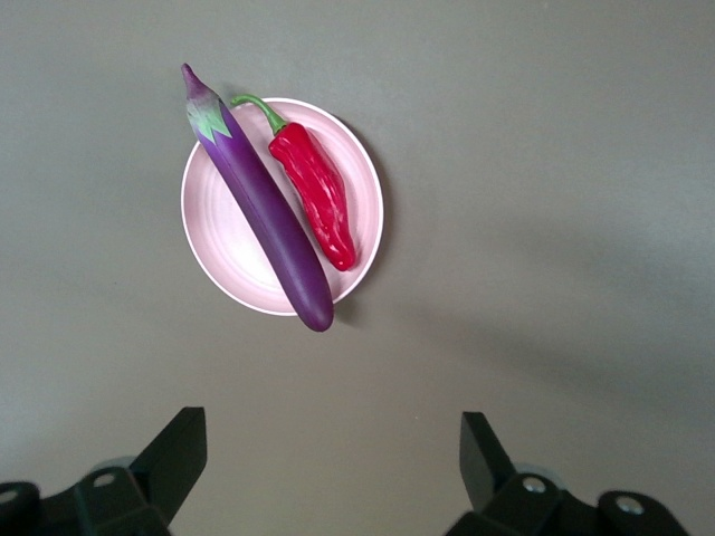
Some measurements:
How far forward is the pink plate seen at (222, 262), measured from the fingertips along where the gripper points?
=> Close to 27.6 cm.
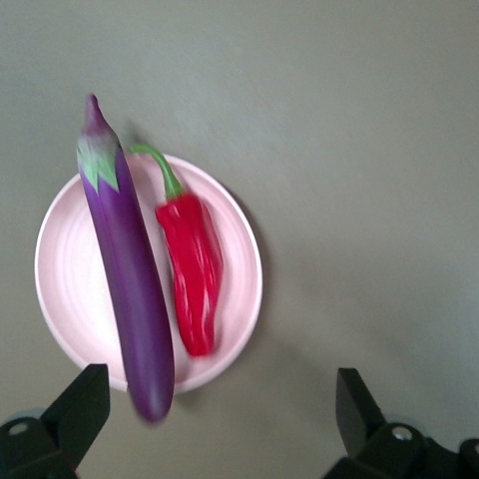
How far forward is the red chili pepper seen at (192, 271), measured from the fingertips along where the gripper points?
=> Close to 13.6 cm.
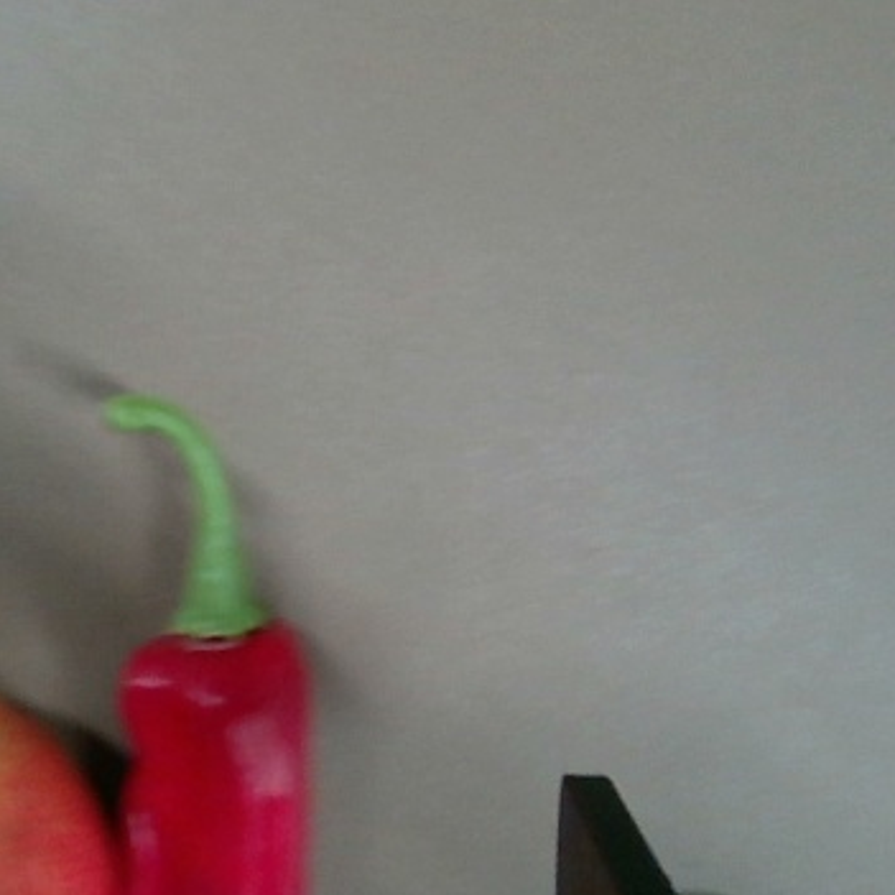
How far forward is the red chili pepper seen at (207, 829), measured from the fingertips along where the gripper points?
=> Close to 1.0 cm.
